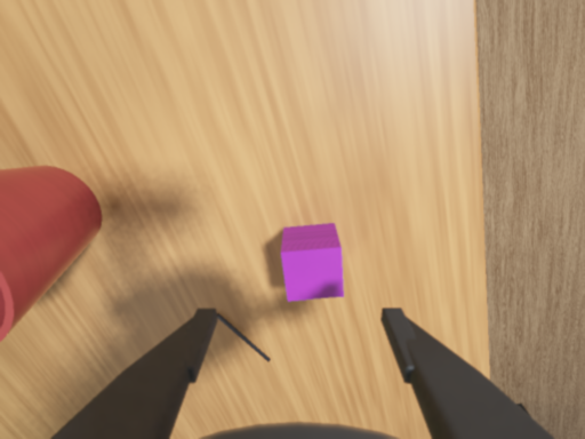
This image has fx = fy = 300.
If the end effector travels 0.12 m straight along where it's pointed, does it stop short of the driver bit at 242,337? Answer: no
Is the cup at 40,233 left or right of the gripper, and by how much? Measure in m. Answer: left by 0.111 m
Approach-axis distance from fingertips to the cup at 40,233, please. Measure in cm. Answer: 2.1 cm
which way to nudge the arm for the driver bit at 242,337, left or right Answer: left
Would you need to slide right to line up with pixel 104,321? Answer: no
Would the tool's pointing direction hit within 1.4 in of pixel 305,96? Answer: no
